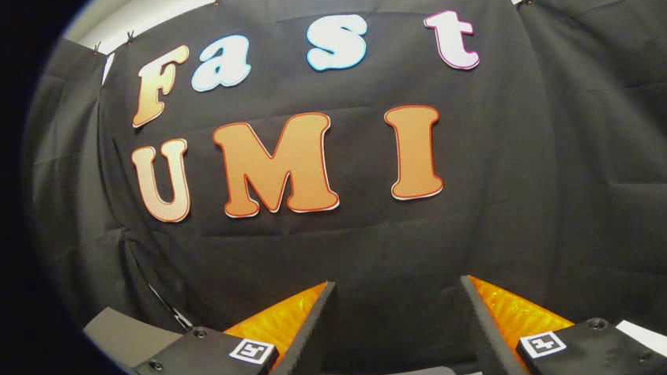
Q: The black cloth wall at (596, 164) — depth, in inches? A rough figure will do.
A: about 21 inches
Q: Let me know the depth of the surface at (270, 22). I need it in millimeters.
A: about 763 millimeters
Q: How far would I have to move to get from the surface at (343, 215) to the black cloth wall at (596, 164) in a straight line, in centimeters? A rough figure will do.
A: about 89 centimeters
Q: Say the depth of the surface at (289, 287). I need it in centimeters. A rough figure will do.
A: about 82 centimeters
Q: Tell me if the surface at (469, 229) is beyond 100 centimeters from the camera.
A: nope
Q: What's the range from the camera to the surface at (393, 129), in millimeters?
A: about 737 millimeters
